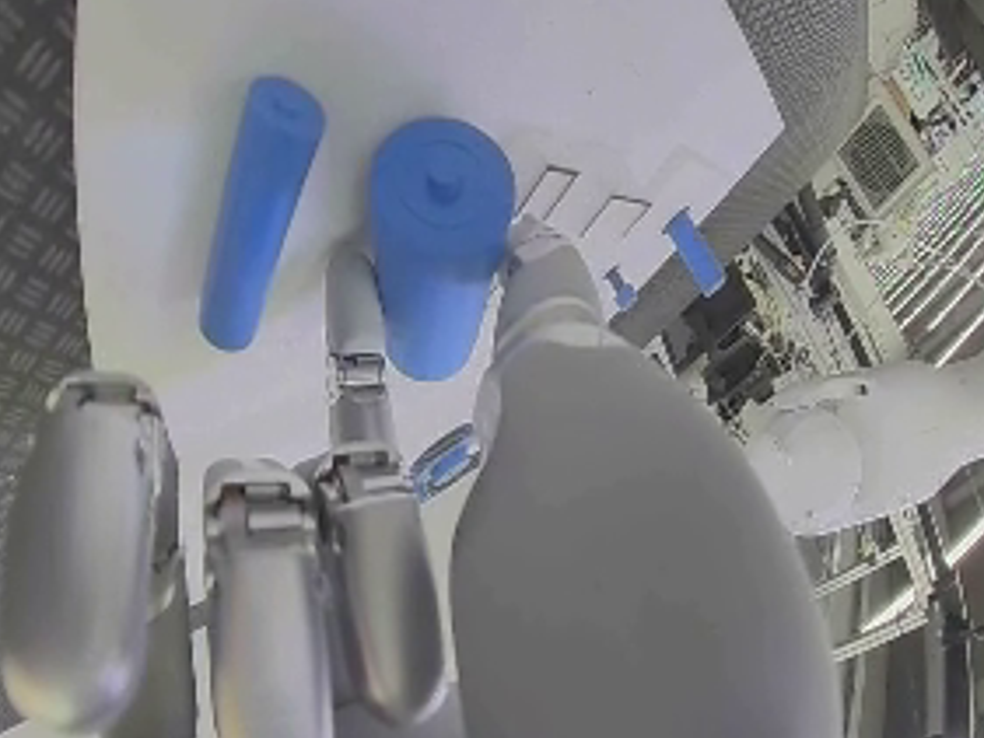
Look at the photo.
Query: Next: overall length of the thinner blue rod.
Result: 4.8 cm
Query: what depth is the thinner blue rod at
Result: 7.6 cm
